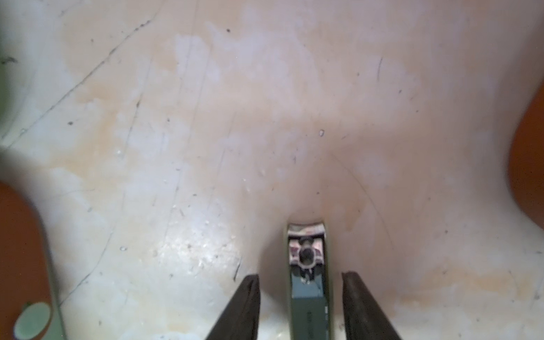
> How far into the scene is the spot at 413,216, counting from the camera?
9.8 centimetres.
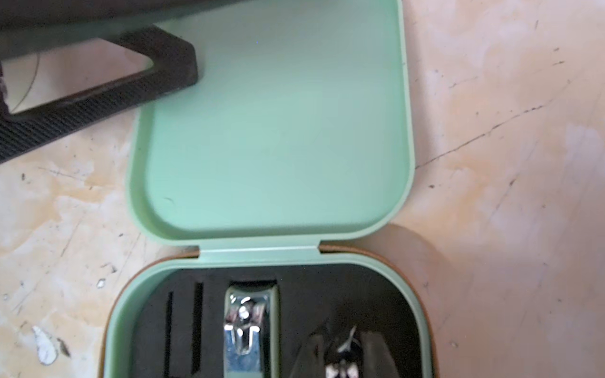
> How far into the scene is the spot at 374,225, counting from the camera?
11.6 centimetres.
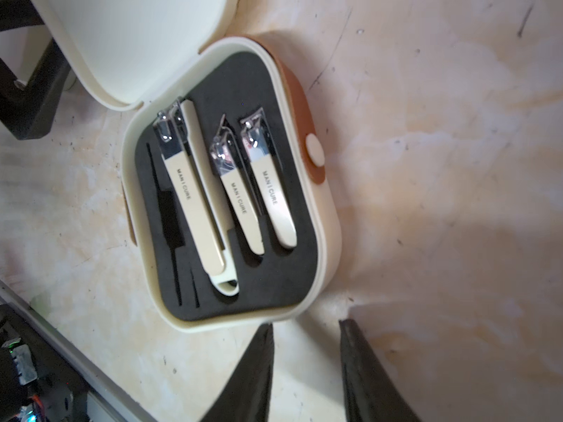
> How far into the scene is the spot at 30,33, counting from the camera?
13.9 centimetres.
